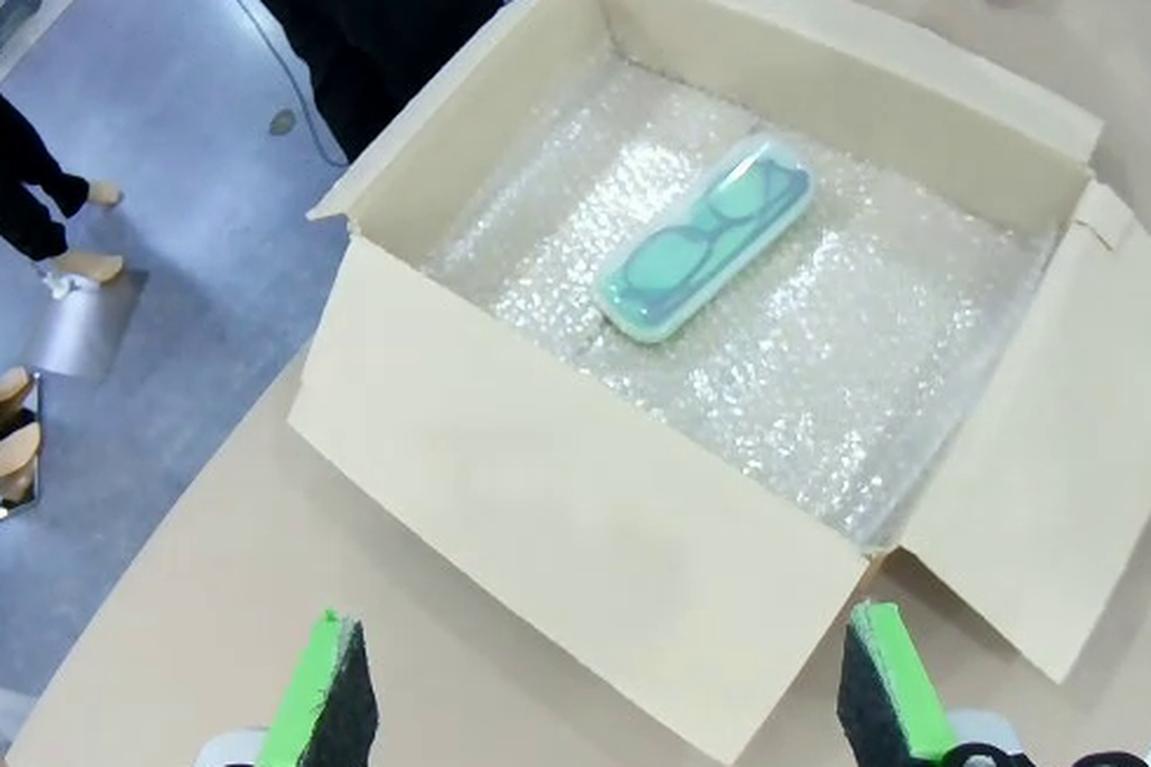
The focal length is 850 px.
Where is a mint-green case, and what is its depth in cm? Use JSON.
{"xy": [751, 195], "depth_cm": 52.1}
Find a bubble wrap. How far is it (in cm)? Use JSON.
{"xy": [831, 371], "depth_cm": 48.9}
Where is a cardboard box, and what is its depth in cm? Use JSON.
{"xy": [690, 585], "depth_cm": 39.4}
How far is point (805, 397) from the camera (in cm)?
48.5
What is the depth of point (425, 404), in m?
0.460
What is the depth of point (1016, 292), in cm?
48.0
